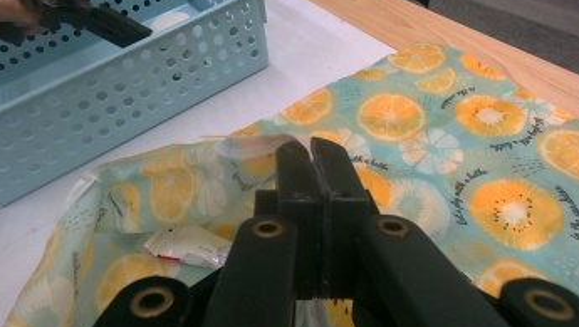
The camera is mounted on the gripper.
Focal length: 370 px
Question: closer one? the point at (x=467, y=31) / the point at (x=422, y=88)
Answer: the point at (x=422, y=88)

Question: How far is the point at (x=15, y=134) from the point at (x=61, y=259) in millimetres?
Answer: about 119 millimetres

Question: Which of the two, the point at (x=378, y=15) or the point at (x=69, y=116), is further from the camera?
Answer: the point at (x=378, y=15)

Question: Judging by depth only, is the point at (x=512, y=262) nearer to the viewer than the basket located at (x=128, y=89)?
Answer: yes

